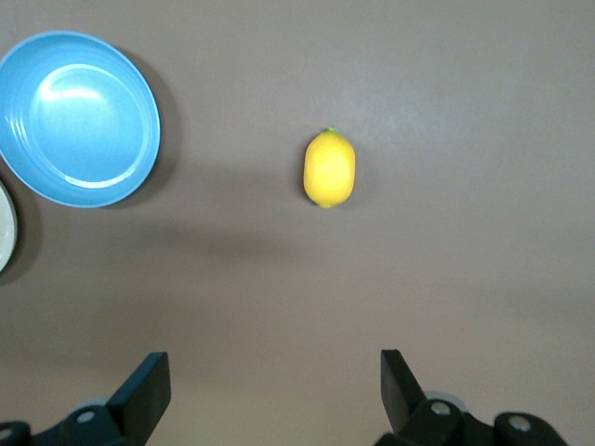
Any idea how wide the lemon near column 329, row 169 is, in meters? Approximately 0.058 m.
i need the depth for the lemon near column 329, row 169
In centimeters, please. That's 39.1 cm.
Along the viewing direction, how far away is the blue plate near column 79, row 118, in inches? Roughly 17.0 in.
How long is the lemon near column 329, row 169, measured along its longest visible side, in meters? About 0.091 m.
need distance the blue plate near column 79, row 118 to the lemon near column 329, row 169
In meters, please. roughly 0.310 m
